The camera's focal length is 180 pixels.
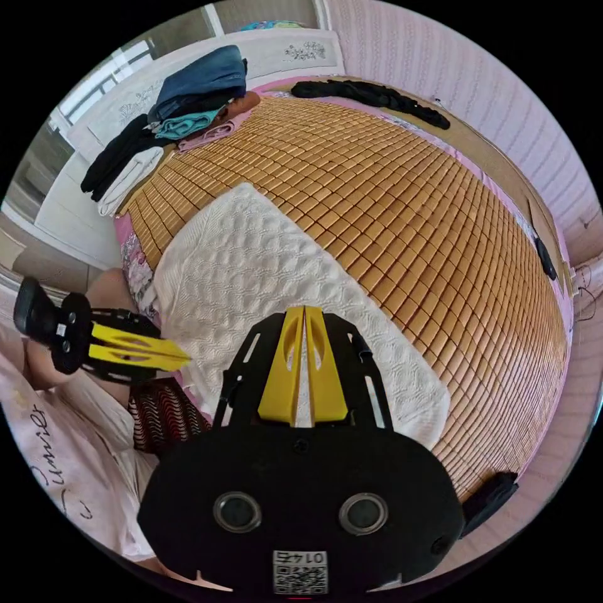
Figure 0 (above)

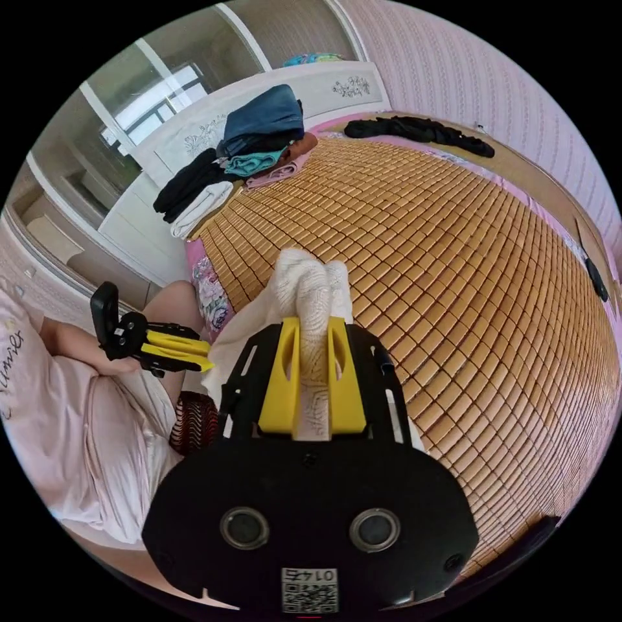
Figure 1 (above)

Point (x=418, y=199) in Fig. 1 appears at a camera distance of 32 centimetres.
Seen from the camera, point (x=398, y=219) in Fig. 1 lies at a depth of 31 centimetres.
